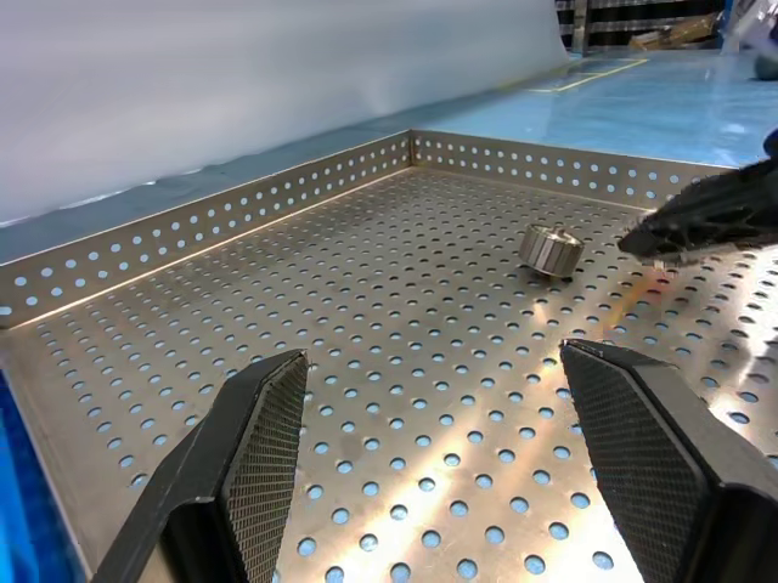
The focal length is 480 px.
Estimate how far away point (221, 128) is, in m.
0.58
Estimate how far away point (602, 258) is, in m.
0.35
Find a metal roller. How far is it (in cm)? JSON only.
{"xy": [550, 249], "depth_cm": 30.8}
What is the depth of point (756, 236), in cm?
23.6
